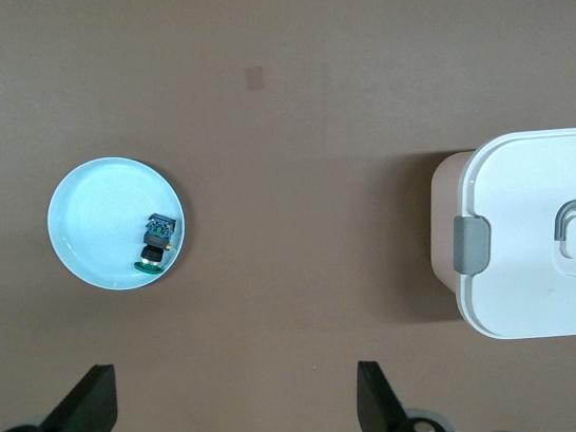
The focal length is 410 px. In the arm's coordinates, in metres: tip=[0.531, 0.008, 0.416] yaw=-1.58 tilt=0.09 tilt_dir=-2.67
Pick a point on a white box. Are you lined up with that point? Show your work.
White box: at (536, 190)
Going straight down, the gripper lands at: (245, 209)
Offset right in the picture ≈ 0.315 m
Offset up in the picture ≈ 0.039 m
Picture right, in the arm's axes = (cos(yaw), sin(yaw)) = (cos(-1.58), sin(-1.58)) = (-0.009, -1.000)
Picture up, in the arm's axes = (-sin(yaw), cos(yaw)) = (1.000, -0.009)
Move = offset right * picture right + offset up * picture up = 0.315 * (-0.009, -1.000) + 0.039 * (1.000, -0.009) = (0.036, -0.315) m
Goal = tip + move = (0.531, 0.008) + (0.036, -0.315) = (0.567, -0.307) m
Length of the move = sqrt(0.036^2 + (-0.315)^2) = 0.317 m
Lined up (within 0.02 m)? 0.317 >= 0.02, so no
